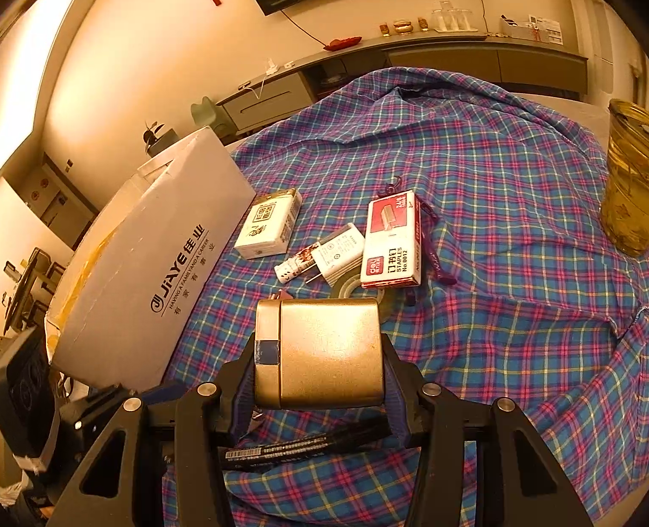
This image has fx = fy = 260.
As for the surface at x=119, y=256 and the surface at x=201, y=228, the farther away is the surface at x=201, y=228.
Looking through the camera, the surface at x=270, y=163 is about 0.39 m away.
A straight line from the surface at x=270, y=163 to the surface at x=119, y=256 would be 0.28 m long.
Checking the surface at x=432, y=70 against the surface at x=397, y=299, the one with less depth is the surface at x=397, y=299.
The estimated depth of the surface at x=360, y=58 from the camera is 1.24 m.
The surface at x=367, y=276 lies at roughly 0.17 m from the camera.
